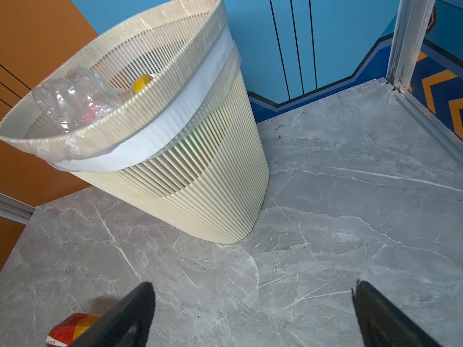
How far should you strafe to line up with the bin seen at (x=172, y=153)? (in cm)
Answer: 7.4 cm to the left
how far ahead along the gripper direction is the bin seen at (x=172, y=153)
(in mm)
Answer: around 121 mm
